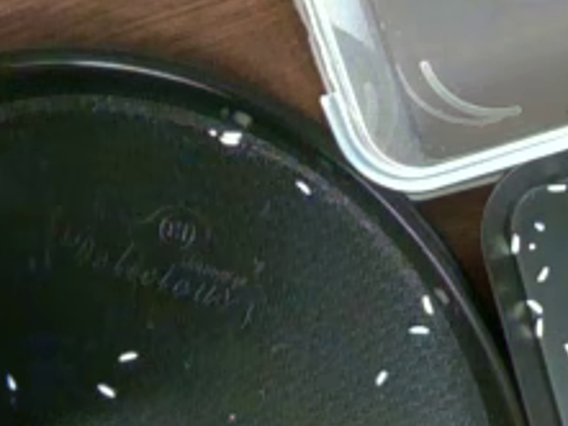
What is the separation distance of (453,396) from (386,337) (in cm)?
3.2

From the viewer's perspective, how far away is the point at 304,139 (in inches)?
11.65

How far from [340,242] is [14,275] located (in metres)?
0.134

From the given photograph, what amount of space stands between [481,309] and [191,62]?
142 millimetres

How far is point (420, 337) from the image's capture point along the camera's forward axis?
29.6 centimetres

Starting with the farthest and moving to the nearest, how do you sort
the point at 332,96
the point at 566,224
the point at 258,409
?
the point at 258,409 > the point at 566,224 > the point at 332,96

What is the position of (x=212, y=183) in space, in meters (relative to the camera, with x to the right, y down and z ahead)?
(-0.026, -0.011, 0.316)

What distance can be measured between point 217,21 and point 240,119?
0.041 metres

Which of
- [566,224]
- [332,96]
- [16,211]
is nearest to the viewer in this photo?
[332,96]

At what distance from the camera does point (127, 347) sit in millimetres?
326

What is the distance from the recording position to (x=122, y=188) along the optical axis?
1.066ft

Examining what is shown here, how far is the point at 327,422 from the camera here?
30.6 cm

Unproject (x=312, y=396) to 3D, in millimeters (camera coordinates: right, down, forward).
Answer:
(11, 68, 307)

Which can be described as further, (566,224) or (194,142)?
(194,142)

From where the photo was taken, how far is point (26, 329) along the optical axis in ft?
1.107

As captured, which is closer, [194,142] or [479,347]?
[479,347]

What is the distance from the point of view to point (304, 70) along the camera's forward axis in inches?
12.20

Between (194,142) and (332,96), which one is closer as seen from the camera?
(332,96)

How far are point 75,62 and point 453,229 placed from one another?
15.0 cm

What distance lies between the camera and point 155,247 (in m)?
0.322

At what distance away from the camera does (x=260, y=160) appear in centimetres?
31.0

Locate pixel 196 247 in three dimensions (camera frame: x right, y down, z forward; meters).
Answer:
(-0.032, 0.013, 0.318)

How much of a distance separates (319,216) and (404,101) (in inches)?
2.03
